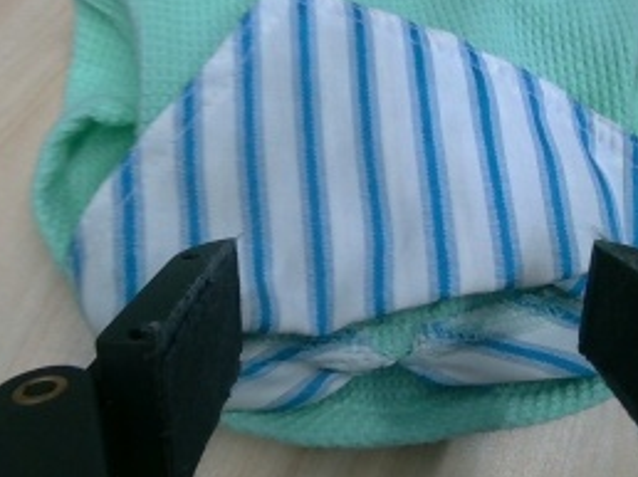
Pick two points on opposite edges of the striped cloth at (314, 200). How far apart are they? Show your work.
True span ≈ 10.9 cm
Edges: (163, 112), (579, 356)
Apparent span = √((579 - 163)² + (356 - 112)²) = 482 px
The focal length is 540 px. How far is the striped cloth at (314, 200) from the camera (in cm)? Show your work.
Depth = focal length × true span / apparent span = 540 × 10.9 / 482 = 12.2 cm
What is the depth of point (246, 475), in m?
0.124
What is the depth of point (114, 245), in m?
0.118
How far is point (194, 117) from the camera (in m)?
0.127
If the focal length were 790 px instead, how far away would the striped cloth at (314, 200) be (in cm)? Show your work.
Depth = focal length × true span / apparent span = 790 × 10.9 / 482 = 17.9 cm
